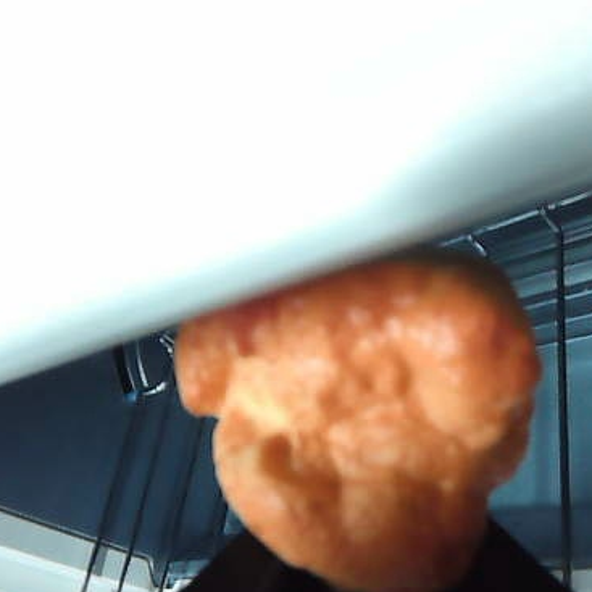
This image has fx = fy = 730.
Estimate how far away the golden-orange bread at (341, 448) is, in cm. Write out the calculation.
True span ≈ 3.7 cm
Edge pixels: (223, 487), (535, 386)
Span in the image = √((535 − 223)² + (487 − 386)²) = 328 px
Distance = focal length × true span ÷ span in the image = 730 × 3.7 ÷ 328 = 8.2 cm
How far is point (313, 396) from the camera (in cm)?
8.0
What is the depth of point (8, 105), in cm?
8.9
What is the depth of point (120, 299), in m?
0.07
